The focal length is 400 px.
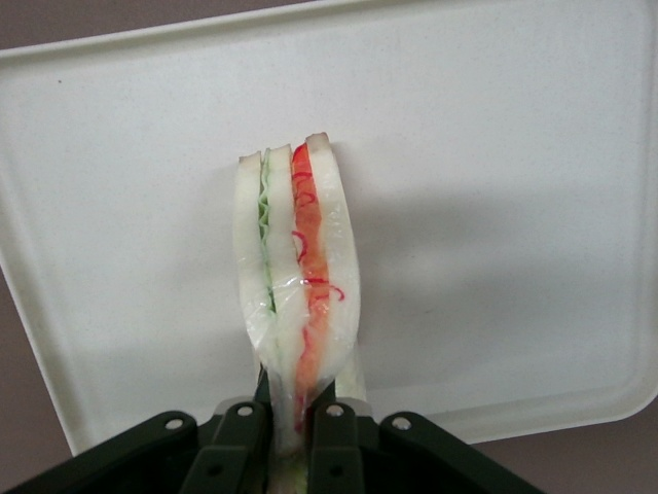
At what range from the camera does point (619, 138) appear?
22.4 centimetres

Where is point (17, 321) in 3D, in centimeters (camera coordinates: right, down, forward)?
(-19.0, 4.2, 24.0)

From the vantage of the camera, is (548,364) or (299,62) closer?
(299,62)

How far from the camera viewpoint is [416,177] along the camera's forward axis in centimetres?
22.6

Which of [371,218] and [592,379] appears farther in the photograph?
[592,379]

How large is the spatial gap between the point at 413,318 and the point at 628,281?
0.135 metres

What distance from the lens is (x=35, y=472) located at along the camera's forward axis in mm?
267

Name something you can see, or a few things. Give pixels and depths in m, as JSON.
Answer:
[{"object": "cream tray", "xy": [494, 154], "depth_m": 0.224}, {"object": "sandwich", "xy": [295, 268], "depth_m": 0.147}]

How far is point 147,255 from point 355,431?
173 millimetres

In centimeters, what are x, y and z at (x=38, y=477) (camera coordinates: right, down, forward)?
(-6.6, 5.0, 9.0)

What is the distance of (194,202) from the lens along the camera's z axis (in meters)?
0.224

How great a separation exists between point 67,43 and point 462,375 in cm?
29.3

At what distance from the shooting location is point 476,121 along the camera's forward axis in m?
0.219

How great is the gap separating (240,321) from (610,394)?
9.80 inches

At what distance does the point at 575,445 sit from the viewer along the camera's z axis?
0.902 feet

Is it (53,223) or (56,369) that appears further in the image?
(56,369)

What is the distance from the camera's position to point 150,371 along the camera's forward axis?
0.815 feet

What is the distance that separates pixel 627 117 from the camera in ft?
0.725
